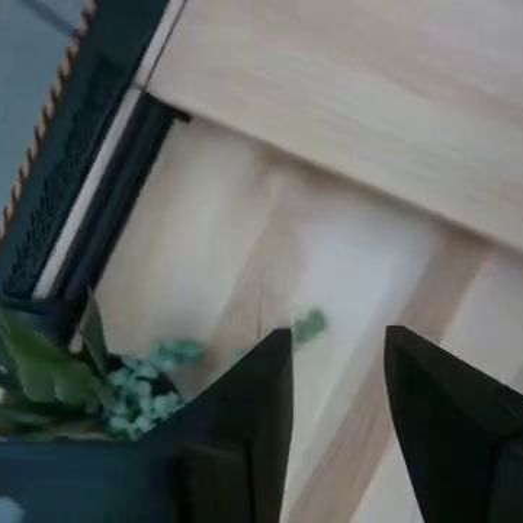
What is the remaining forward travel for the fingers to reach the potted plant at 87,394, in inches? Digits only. 4.2
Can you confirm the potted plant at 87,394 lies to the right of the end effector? no
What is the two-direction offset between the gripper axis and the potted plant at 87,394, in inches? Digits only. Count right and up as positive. [-4.6, -3.5]
